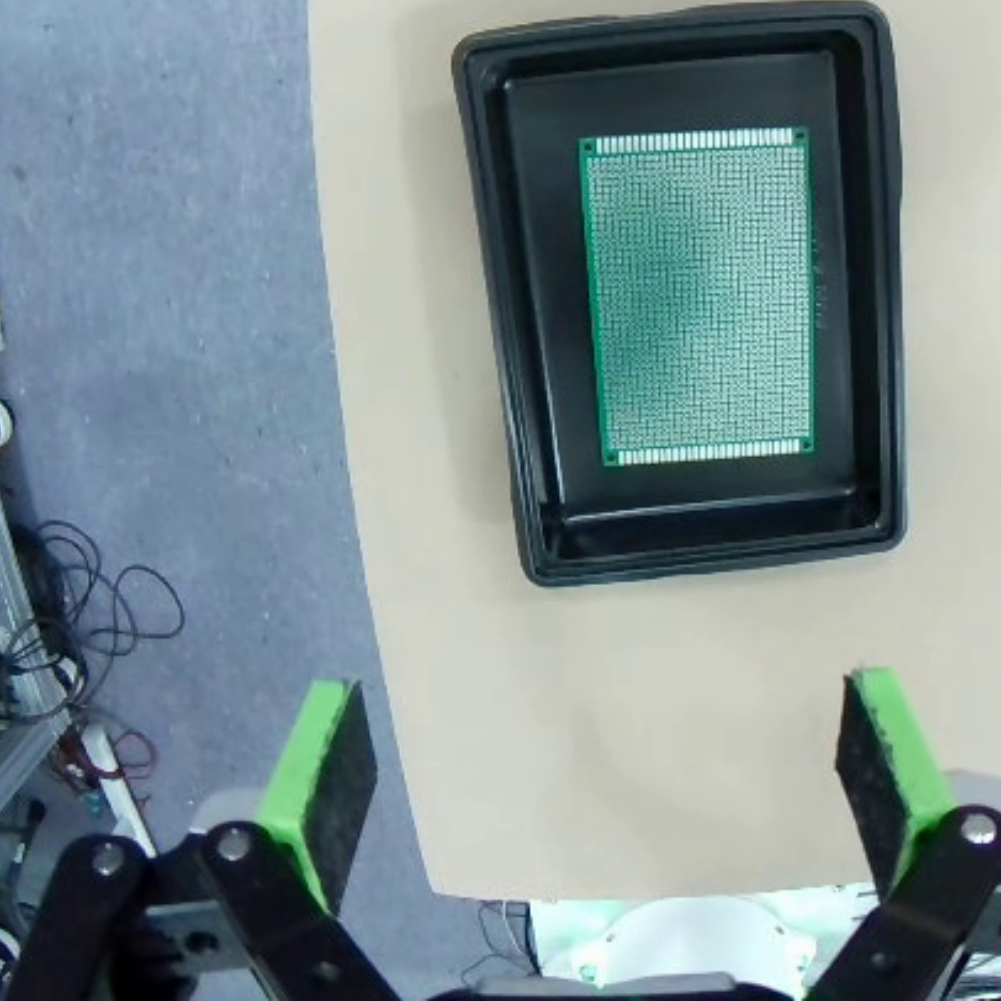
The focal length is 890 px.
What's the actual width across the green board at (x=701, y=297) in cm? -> 8.1 centimetres
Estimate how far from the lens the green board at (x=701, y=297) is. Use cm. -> 31.1 centimetres
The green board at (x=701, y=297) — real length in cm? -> 11.9 centimetres
